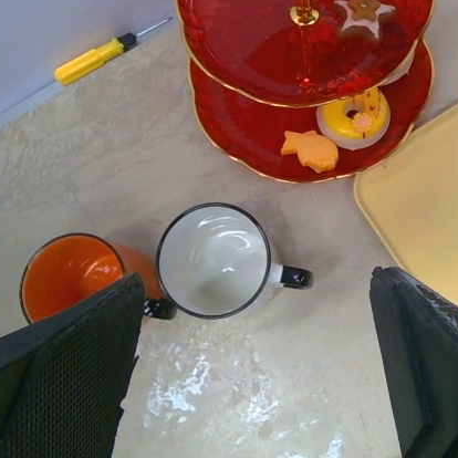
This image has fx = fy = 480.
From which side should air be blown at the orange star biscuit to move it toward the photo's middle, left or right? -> Right.
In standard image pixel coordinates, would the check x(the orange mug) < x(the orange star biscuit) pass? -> Yes.
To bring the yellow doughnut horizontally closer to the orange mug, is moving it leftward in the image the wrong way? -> No.
